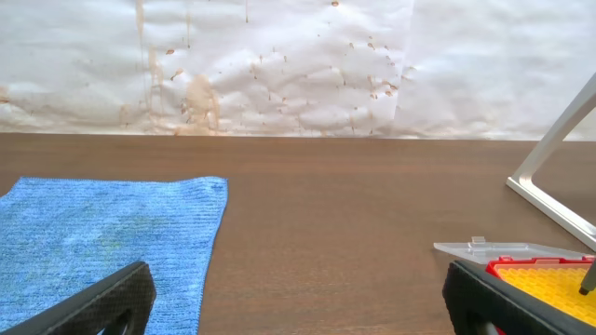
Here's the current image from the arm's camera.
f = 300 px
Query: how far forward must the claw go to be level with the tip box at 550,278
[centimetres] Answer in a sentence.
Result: Along the tool axis, the tip box at 550,278 sits beyond the tool tip by 13.4 cm.
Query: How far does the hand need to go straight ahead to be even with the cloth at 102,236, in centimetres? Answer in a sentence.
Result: Depth-wise, along the approach, the cloth at 102,236 lies in front of the fingers by 18.4 cm.
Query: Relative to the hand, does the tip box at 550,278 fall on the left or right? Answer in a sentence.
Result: In the photo, the tip box at 550,278 is found to the right of the gripper.
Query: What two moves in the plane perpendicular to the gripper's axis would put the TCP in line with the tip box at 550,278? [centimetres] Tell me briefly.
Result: Go 21.8 cm to the right and 12.8 cm down.
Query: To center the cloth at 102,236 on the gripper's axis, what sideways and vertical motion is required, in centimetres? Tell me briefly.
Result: Go 22.6 cm to the left and 14.7 cm down.
